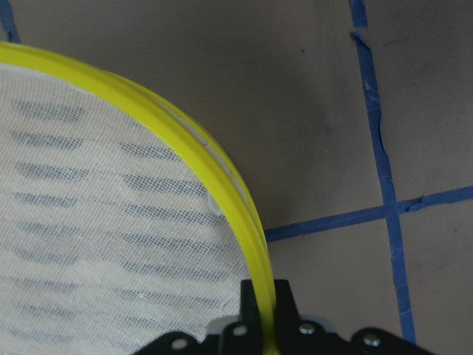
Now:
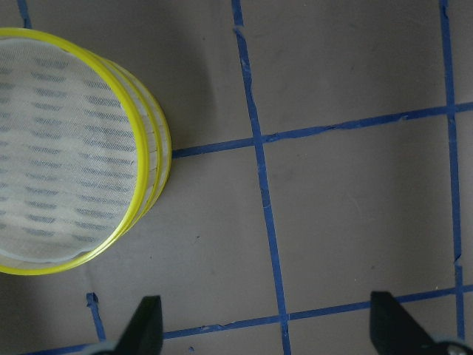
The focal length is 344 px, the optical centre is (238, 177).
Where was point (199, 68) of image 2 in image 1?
[296, 99]
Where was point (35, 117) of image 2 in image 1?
[26, 222]
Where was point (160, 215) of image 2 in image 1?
hidden
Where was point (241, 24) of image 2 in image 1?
[363, 25]
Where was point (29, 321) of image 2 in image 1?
out of view
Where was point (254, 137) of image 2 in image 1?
[385, 206]
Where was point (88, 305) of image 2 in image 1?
out of view
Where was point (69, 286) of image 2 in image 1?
out of view
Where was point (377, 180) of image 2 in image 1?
out of view
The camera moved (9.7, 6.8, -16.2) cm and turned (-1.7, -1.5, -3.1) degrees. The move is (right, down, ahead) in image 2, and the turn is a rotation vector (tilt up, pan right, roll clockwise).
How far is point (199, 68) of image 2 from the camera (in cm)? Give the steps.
Same point in image 1: (296, 99)
Lens distortion: small
Without the rotation = (296, 99) rotated by (1.7, 1.5, 3.1) degrees = (310, 91)
Parallax in x = 310 − 199 = 111 px
Pixels from centre = 310 − 238 = 72 px
Depth = (focal length × move right − pixels from centre × move ahead) / parallax = (344 × 9.7 − 72 × (-16.2)) / 111 = (3336.8 − (-1166.4)) / 111 = 4503.2 / 111 = 40.6 cm
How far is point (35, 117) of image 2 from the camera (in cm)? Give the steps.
Same point in image 1: (26, 222)
Lens distortion: small
Without the rotation = (26, 222) rotated by (1.7, 1.5, 3.1) degrees = (37, 200)
Parallax in y = 200 − 117 = 83 px
Pixels from centre = 200 − 177 = 23 px
Depth = (focal length × move down − pixels from centre × move ahead) / parallax = (344 × 6.8 − 23 × (-16.2)) / 83 = (2339.2 − (-372.6)) / 83 = 2711.8 / 83 = 32.7 cm
